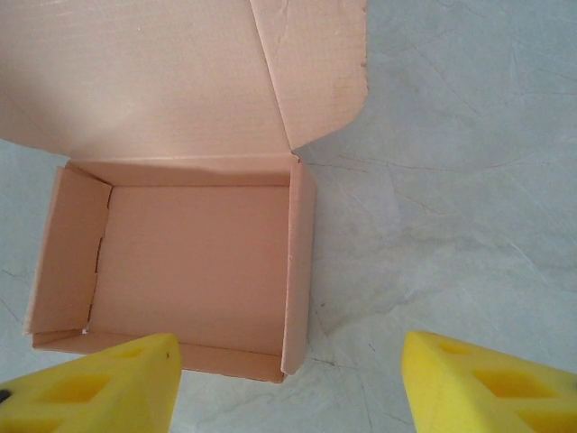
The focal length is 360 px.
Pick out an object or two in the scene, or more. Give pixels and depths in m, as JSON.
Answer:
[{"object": "worktop", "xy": [451, 180], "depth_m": 0.196}, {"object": "paper box", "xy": [194, 262], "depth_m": 0.225}]

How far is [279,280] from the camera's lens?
20.9 centimetres

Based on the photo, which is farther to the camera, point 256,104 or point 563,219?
point 563,219

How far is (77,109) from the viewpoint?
16.8 centimetres

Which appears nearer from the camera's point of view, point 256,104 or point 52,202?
point 256,104

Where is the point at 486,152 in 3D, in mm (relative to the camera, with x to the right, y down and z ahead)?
(111, -36, 194)

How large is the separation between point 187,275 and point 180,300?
0.016m

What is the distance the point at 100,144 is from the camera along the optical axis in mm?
195

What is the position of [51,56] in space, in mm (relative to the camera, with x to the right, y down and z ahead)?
(-92, -64, 138)

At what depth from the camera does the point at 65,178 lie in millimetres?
213

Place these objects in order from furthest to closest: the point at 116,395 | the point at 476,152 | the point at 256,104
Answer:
the point at 476,152
the point at 256,104
the point at 116,395

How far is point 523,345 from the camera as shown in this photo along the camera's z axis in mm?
173

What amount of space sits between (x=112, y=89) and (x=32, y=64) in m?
0.031

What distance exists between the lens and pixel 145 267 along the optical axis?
0.764ft

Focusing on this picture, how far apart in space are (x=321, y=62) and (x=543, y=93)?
14.8 cm

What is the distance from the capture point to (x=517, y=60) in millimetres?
199

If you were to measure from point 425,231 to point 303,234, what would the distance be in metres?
0.068

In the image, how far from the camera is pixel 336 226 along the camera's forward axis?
0.678 feet
